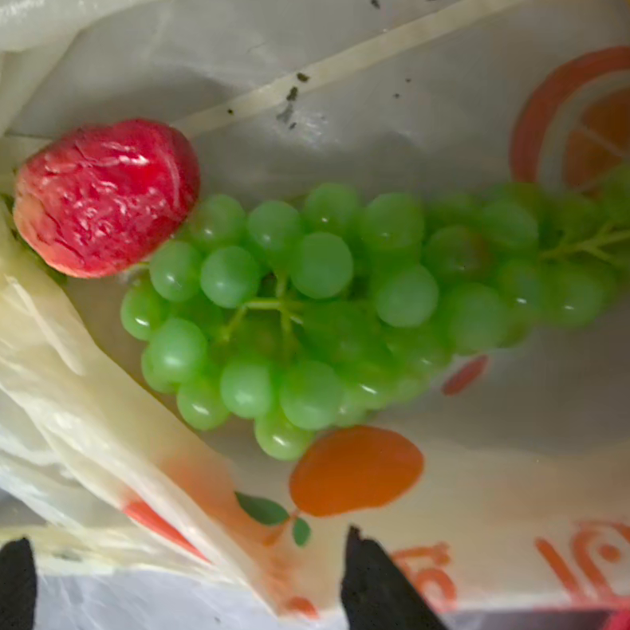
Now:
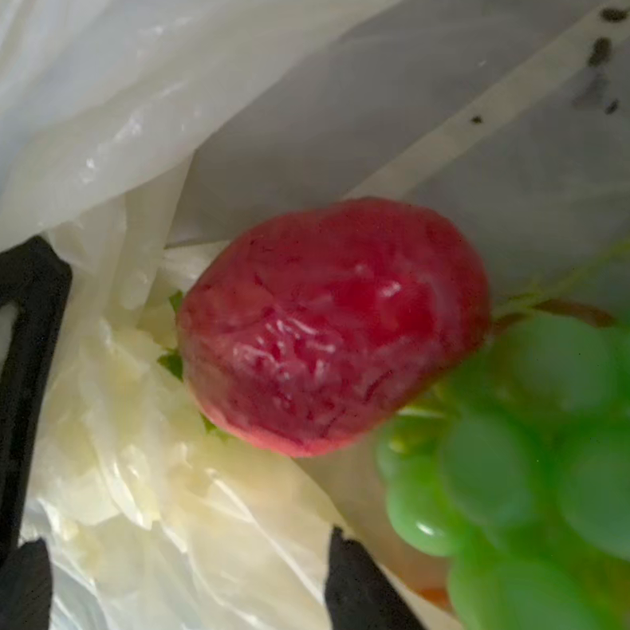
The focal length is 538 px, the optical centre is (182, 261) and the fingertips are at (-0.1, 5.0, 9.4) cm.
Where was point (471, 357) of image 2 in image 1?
[186, 217]
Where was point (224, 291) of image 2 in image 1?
[54, 152]
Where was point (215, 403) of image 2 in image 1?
[32, 223]
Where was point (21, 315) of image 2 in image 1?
out of view
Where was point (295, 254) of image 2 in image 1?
[104, 139]
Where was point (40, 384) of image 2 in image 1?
out of view
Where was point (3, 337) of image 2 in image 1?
out of view
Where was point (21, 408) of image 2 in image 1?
out of view
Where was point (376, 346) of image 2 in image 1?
[138, 198]
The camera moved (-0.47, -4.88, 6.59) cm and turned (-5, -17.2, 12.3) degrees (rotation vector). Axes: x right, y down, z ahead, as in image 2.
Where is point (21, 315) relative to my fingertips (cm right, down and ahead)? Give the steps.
Match in image 1: out of view, so can't triangulate
Estimated depth ≈ 13.1 cm
Right of the camera = (x − centre x) × depth / focal length = (21 − 182) × 13.1 / 538 = -3.9 cm
Down from the camera = (y − centre y) × depth / focal length = (315 − 261) × 13.1 / 538 = 1.3 cm
From the fingertips = (right, down, depth) − fingertips = (-3.9, 1.3, 13.1) − (-0.1, 5.0, 9.4) = (-3.8, -3.7, 3.7) cm
Between the fingers? no
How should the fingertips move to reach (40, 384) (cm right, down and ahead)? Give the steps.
Match in image 1: out of view, so can't triangulate
Estimated depth ≈ 12.8 cm
Right of the camera = (x − centre x) × depth / focal length = (40 − 182) × 12.8 / 538 = -3.4 cm
Down from the camera = (y − centre y) × depth / focal length = (384 − 261) × 12.8 / 538 = 2.9 cm
From the fingertips = (right, down, depth) − fingertips = (-3.4, 2.9, 12.8) − (-0.1, 5.0, 9.4) = (-3.3, -2.1, 3.4) cm
Between the fingers? no
